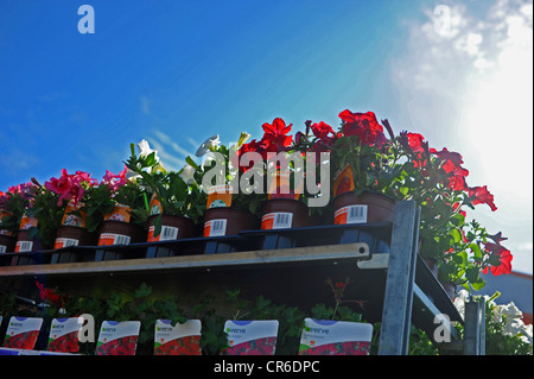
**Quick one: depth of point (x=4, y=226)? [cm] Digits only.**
191

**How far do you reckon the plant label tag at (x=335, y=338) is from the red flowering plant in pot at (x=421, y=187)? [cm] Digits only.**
35

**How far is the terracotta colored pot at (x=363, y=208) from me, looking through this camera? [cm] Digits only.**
124

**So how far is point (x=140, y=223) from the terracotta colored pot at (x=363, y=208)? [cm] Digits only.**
54

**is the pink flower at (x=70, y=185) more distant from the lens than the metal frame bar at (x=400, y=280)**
Yes

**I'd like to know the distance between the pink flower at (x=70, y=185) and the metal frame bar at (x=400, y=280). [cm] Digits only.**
81

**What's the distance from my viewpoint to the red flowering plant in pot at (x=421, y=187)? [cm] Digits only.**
137

